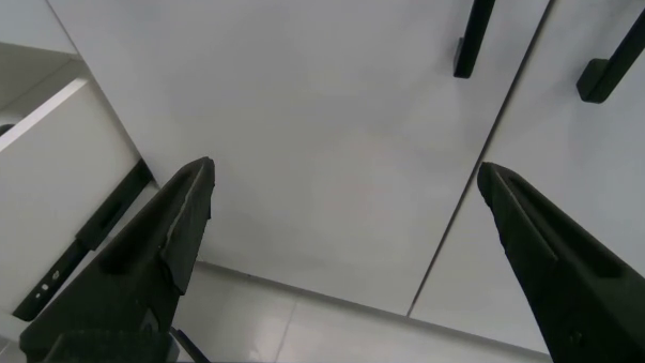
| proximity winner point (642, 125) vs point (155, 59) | point (642, 125) |
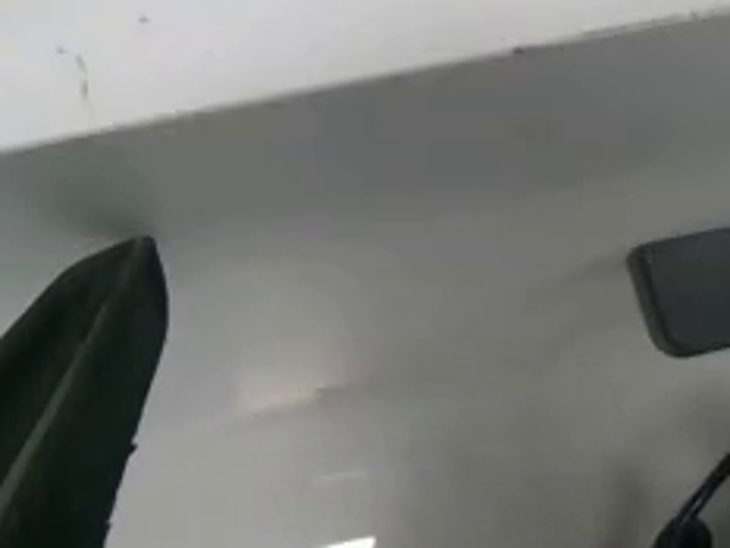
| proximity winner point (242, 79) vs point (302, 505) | point (242, 79) |
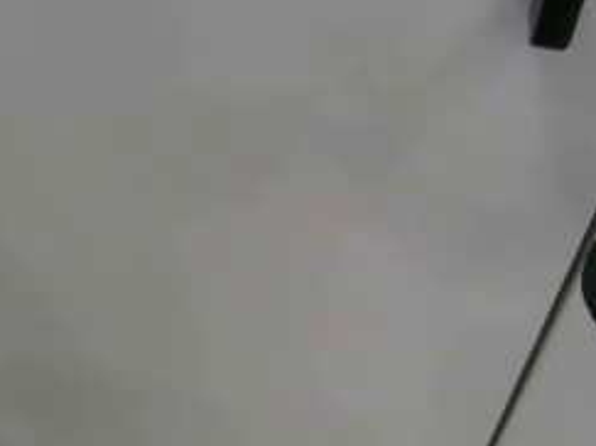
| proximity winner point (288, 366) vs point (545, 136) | point (545, 136) |
